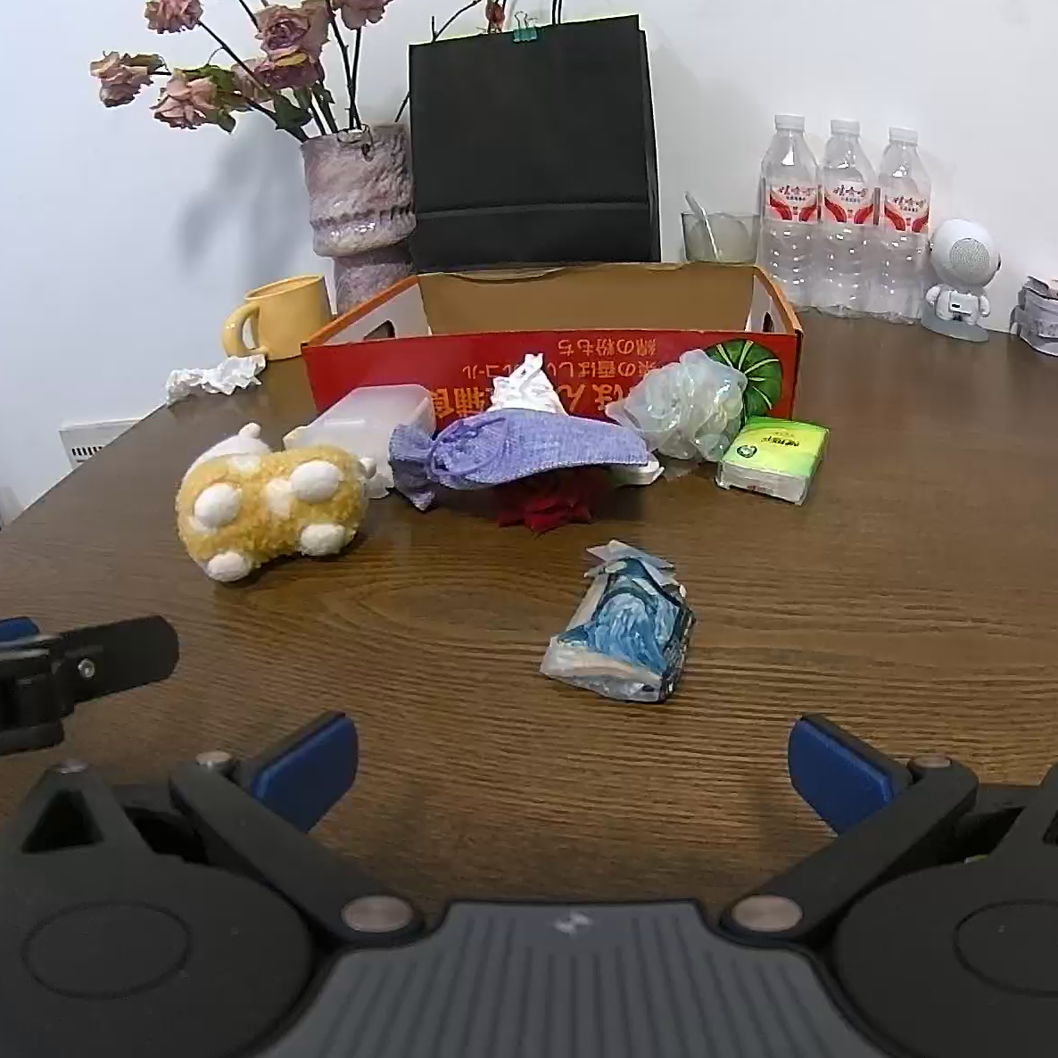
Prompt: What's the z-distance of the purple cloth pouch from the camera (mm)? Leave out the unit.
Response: 304

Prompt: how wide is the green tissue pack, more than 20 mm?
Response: Yes

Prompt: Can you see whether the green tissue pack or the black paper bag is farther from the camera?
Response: black paper bag

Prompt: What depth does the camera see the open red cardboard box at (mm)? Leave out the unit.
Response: 415

